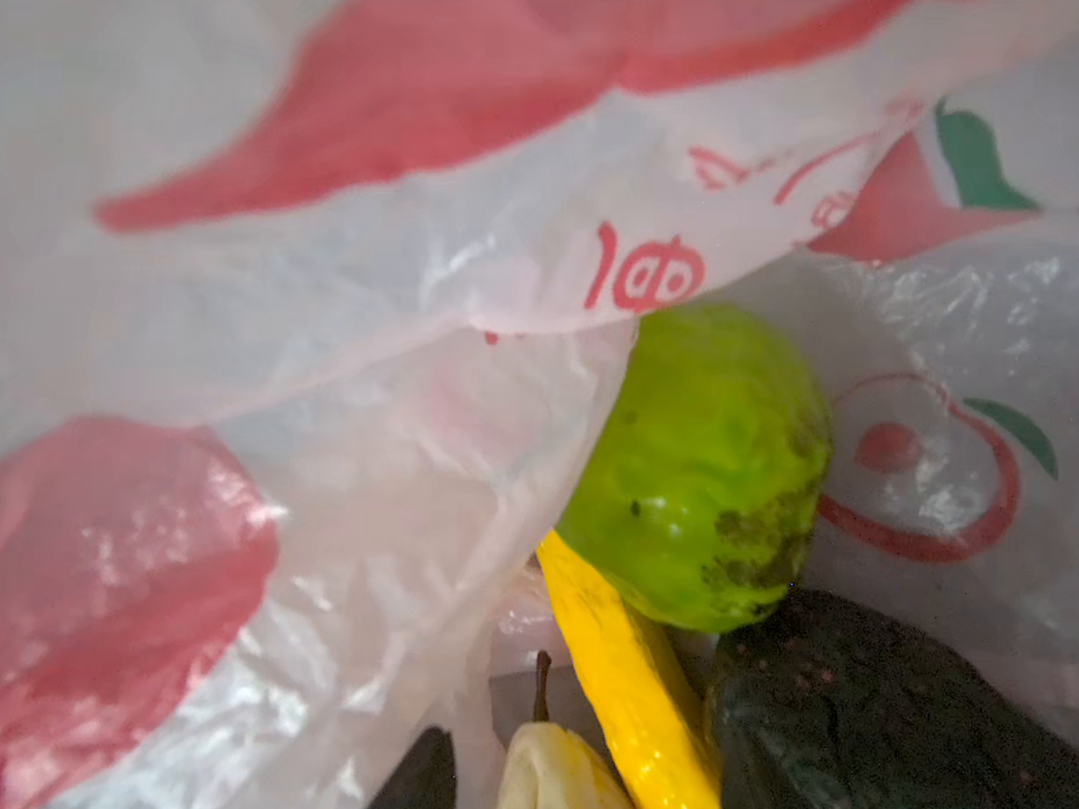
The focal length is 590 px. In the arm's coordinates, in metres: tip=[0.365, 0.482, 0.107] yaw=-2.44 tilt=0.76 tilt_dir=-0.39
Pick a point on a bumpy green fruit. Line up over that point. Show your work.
Bumpy green fruit: at (688, 518)
Where the gripper would land: (707, 672)
Offset right in the image ≈ 0.009 m (measured parallel to the ground, though from here the point appears left of the landing spot)
Offset up in the image ≈ 0.036 m
Image right, in the arm's axes = (cos(yaw), sin(yaw)) = (cos(-2.44), sin(-2.44)) = (-0.764, -0.645)
Image up, in the arm's axes = (-sin(yaw), cos(yaw)) = (0.645, -0.764)
Move = offset right × image right + offset up × image up = 0.009 × (-0.764, -0.645) + 0.036 × (0.645, -0.764) = (0.016, -0.033) m
New position = tip + move = (0.365, 0.482) + (0.016, -0.033) = (0.381, 0.449) m
Length of the move = √(0.016² + (-0.033)²) = 0.037 m
Lined up to begin with (within 0.02 m)? 0.037 ≥ 0.02, so no
